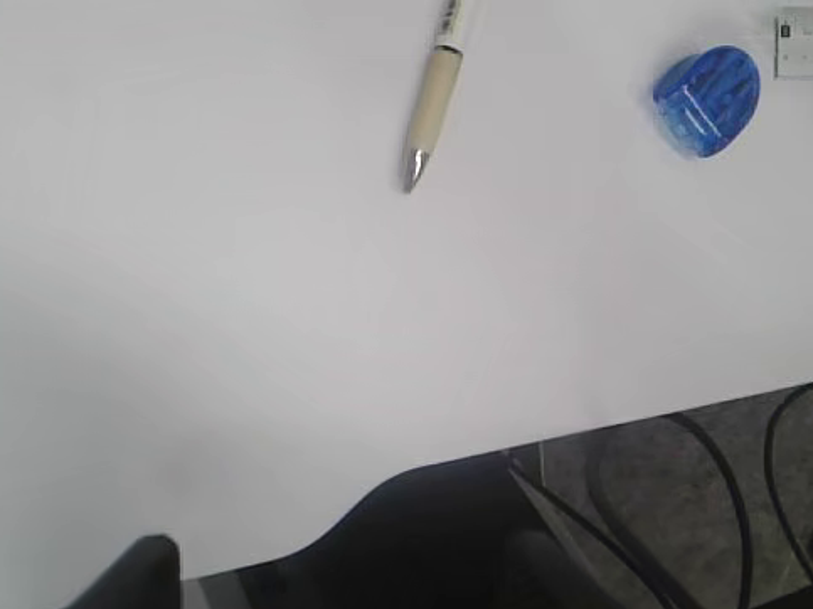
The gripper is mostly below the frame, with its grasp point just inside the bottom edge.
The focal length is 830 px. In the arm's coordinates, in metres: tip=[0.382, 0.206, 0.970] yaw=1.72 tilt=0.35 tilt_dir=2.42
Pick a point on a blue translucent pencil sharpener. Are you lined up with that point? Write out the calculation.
Blue translucent pencil sharpener: pixel (706, 100)
Spot straight below the gripper: (190, 386)
Gap right in the picture ≈ 0.209 m
Gap up in the picture ≈ 0.113 m
Picture right, in the arm's axes = (cos(yaw), sin(yaw)) = (cos(1.72), sin(1.72)) = (-0.149, 0.989)
Picture up, in the arm's axes = (-sin(yaw), cos(yaw)) = (-0.989, -0.149)
Move = gap right * picture right + gap up * picture up = 0.209 * (-0.149, 0.989) + 0.113 * (-0.989, -0.149) = (-0.143, 0.190) m
Goal = tip + move = (0.382, 0.206) + (-0.143, 0.190) = (0.239, 0.396) m
Distance to move = sqrt((-0.143)^2 + 0.190^2) = 0.238 m
Lined up (within 0.02 m)? 0.238 >= 0.02, so no
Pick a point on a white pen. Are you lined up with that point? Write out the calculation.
White pen: pixel (445, 63)
Spot straight below the gripper: (190, 386)
Gap right in the picture ≈ 0.097 m
Gap up in the picture ≈ 0.122 m
Picture right, in the arm's axes = (cos(yaw), sin(yaw)) = (cos(1.72), sin(1.72)) = (-0.149, 0.989)
Picture up, in the arm's axes = (-sin(yaw), cos(yaw)) = (-0.989, -0.149)
Move = gap right * picture right + gap up * picture up = 0.097 * (-0.149, 0.989) + 0.122 * (-0.989, -0.149) = (-0.135, 0.078) m
Goal = tip + move = (0.382, 0.206) + (-0.135, 0.078) = (0.247, 0.284) m
Distance to move = sqrt((-0.135)^2 + 0.078^2) = 0.156 m
Lined up (within 0.02 m)? 0.156 >= 0.02, so no
